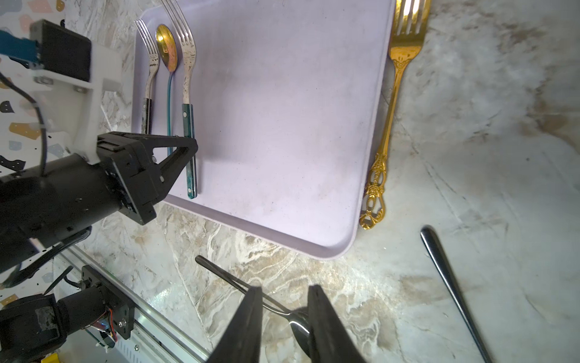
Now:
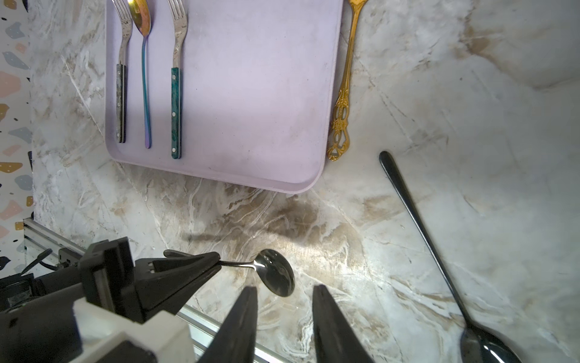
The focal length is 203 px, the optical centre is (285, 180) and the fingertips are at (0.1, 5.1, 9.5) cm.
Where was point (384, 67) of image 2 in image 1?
[430, 134]
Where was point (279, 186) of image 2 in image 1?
[303, 246]
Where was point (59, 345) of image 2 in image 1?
out of view
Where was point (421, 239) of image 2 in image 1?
[468, 334]
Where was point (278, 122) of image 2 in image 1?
[306, 178]
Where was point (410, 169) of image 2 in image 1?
[457, 252]
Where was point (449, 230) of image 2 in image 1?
[505, 331]
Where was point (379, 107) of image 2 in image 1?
[423, 177]
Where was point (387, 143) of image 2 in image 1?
[430, 219]
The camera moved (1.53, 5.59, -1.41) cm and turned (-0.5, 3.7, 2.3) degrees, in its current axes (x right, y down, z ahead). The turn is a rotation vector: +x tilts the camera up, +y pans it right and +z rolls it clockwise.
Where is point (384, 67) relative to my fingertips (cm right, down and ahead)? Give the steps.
In image 1: (430, 134)
Lens distortion: small, but non-square pixels can throw off triangulation
Depth by eye ≈ 18.8 cm
Right of the camera ≈ 9.1 cm
Down from the camera ≈ -9.7 cm
Offset = (right, down, depth) - fingertips = (9.1, -9.7, 18.8) - (0.1, 5.1, 9.5) = (9.0, -14.8, 9.3) cm
Would the fingertips close on that exact spot? no
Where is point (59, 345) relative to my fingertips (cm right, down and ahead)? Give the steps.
In image 1: out of view, so can't triangulate
Depth by eye ≈ 13.4 cm
Right of the camera ≈ -15.0 cm
Down from the camera ≈ 10.2 cm
Offset = (right, down, depth) - fingertips = (-15.0, 10.2, 13.4) - (0.1, 5.1, 9.5) = (-15.1, 5.1, 3.9) cm
Would the fingertips close on that exact spot? no
